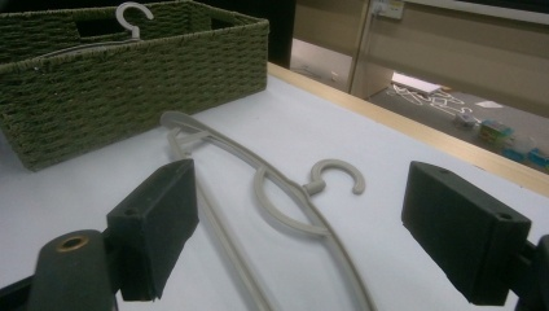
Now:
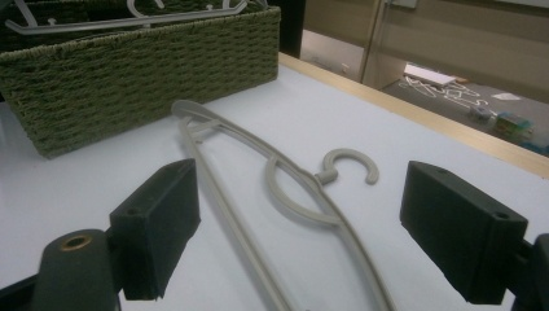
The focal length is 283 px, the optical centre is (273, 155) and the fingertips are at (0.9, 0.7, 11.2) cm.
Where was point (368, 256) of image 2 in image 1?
[354, 265]
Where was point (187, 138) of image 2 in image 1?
[176, 149]
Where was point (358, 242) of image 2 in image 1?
[344, 253]
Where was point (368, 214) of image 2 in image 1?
[355, 224]
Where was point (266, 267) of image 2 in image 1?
[253, 279]
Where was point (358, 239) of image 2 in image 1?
[344, 249]
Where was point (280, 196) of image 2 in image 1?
[268, 207]
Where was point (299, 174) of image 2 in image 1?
[287, 185]
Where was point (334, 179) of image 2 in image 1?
[322, 190]
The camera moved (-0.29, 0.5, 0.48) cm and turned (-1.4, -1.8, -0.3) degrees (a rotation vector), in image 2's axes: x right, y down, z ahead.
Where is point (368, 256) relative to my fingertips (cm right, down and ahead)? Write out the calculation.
Same point in image 1: (354, 265)
Lens distortion: small
Without the rotation = (354, 265) rotated by (1.4, 1.8, 0.3) degrees = (362, 259)
Disparity in x = 362 − 368 = -6 px, too small to triangulate
Depth by eye ≈ 23.1 cm
Right of the camera = (x − centre x) × depth / focal length = (368 − 273) × 23.1 / 283 = 7.8 cm
Down from the camera = (y − centre y) × depth / focal length = (256 − 155) × 23.1 / 283 = 8.2 cm
Offset = (right, down, depth) − fingertips = (7.8, 8.2, 23.1) − (0.9, 0.7, 11.2) = (6.9, 7.5, 11.9) cm
Between the fingers? no
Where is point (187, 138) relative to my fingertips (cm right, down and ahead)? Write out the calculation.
Same point in image 1: (176, 149)
Lens distortion: small
Without the rotation = (176, 149) rotated by (1.4, 1.8, 0.3) degrees = (186, 142)
Disparity in y = 142 − 138 = 4 px, too small to triangulate
Depth by eye ≈ 34.5 cm
Right of the camera = (x − centre x) × depth / focal length = (187 − 273) × 34.5 / 283 = -10.5 cm
Down from the camera = (y − centre y) × depth / focal length = (138 − 155) × 34.5 / 283 = -2.1 cm
Offset = (right, down, depth) − fingertips = (-10.5, -2.1, 34.5) − (0.9, 0.7, 11.2) = (-11.4, -2.8, 23.3) cm
Between the fingers? no
